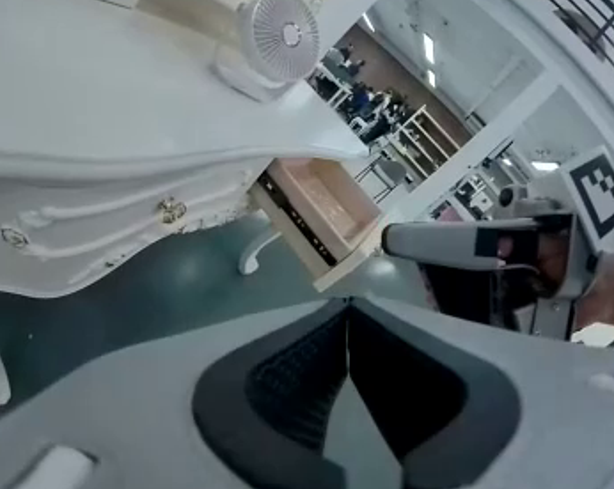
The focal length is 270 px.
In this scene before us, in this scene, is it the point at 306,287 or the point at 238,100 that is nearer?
the point at 238,100

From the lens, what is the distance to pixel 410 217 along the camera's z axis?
8.761 ft

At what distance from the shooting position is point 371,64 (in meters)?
4.059

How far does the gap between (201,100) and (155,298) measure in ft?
2.598

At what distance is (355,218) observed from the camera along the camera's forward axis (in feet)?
2.480

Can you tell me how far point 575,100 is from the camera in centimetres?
152.5

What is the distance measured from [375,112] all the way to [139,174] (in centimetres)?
480.9

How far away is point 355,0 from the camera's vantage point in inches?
25.94

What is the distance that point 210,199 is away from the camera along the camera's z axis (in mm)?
413

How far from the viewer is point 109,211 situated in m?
0.227

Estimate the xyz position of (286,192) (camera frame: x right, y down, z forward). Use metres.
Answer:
(-0.038, -0.093, 0.485)

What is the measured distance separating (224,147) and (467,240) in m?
0.256

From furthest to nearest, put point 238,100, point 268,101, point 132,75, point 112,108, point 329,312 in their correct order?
point 268,101 > point 238,100 > point 132,75 > point 112,108 > point 329,312

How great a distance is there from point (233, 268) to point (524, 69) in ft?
11.657

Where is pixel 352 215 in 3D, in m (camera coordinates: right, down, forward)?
(0.128, -0.081, 0.759)

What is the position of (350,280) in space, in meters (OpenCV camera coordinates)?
(0.299, 0.261, 1.910)

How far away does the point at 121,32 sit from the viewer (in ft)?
0.802

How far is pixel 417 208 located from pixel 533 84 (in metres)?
1.729

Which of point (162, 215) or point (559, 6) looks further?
point (559, 6)

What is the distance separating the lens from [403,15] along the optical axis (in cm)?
326.0

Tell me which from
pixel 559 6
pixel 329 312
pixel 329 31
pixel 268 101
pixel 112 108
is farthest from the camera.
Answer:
pixel 559 6

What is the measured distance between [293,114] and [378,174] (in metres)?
3.193
